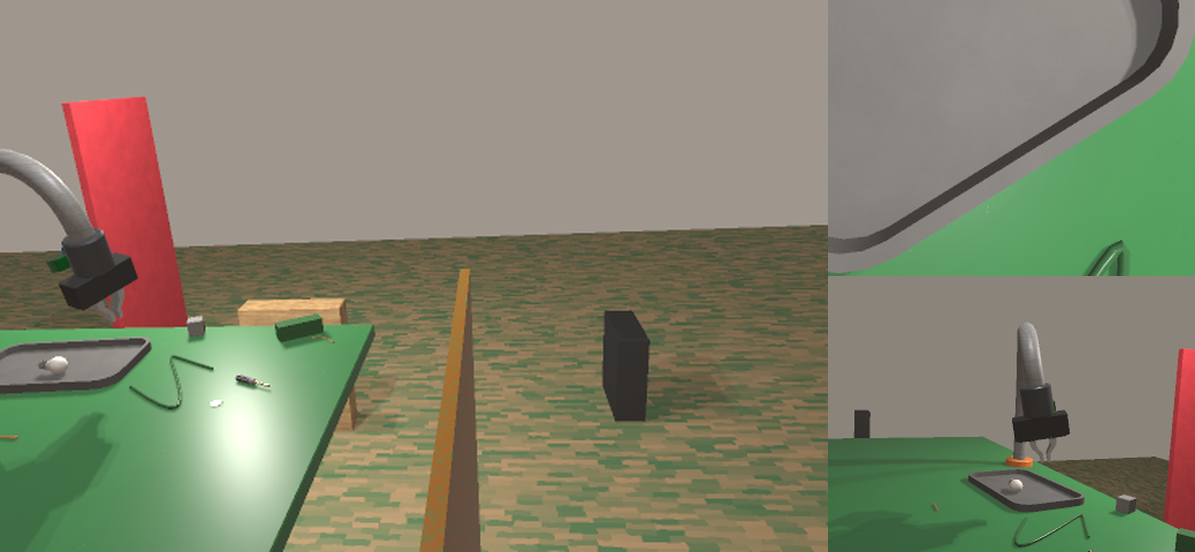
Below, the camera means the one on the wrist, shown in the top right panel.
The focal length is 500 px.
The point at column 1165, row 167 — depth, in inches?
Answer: about 9.1 in
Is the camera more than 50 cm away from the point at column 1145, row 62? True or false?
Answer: false
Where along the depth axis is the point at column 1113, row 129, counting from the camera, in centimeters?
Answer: about 22.3 cm
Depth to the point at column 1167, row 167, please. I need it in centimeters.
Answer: about 23.2 cm
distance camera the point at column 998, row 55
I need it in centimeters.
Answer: about 20.3 cm
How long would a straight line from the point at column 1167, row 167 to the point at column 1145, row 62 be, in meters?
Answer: about 0.051 m
